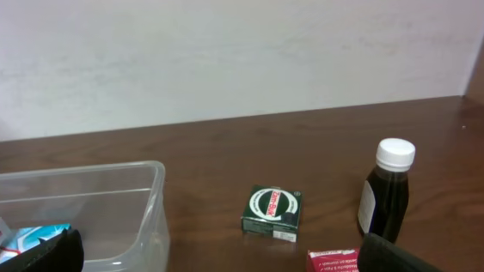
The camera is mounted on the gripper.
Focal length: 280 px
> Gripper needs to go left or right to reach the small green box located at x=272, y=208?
From what I can see, right.
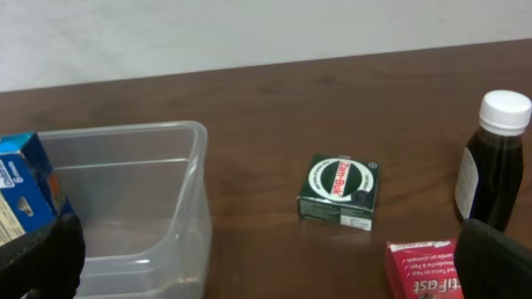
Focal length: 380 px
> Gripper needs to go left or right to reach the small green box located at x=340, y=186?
From what I can see, right.
